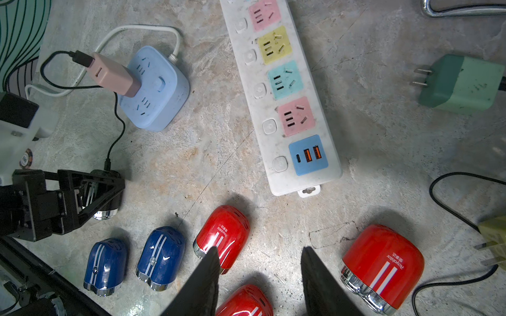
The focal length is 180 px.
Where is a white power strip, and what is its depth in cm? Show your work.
Location: (287, 109)
Edges: (247, 102), (314, 84)
Size in the image = √((314 - 247)² + (102 - 84)²) = 69 px
True size ≈ 7.6 cm
Depth = focal length × true size / size in the image = 180 × 7.6 / 69 = 19.8 cm
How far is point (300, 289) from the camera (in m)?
0.212
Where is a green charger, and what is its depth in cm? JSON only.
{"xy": [460, 84], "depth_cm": 16.3}
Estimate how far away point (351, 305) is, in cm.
6.1
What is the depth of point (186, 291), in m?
0.066
